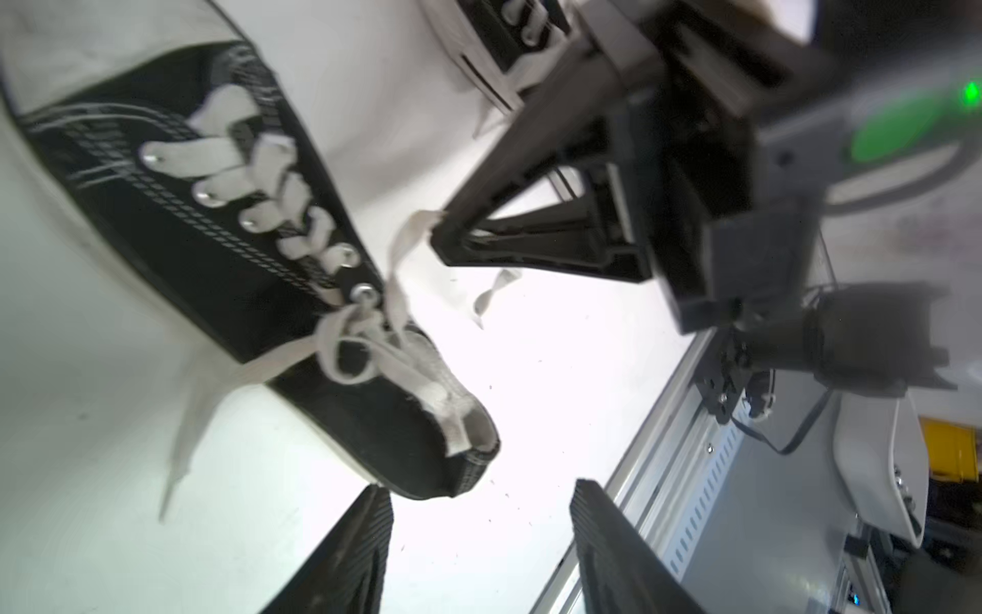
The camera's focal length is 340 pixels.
Input: Is the separation between the shoe located at (155, 118) and the tool tip below 3in? (yes/no)
Output: no
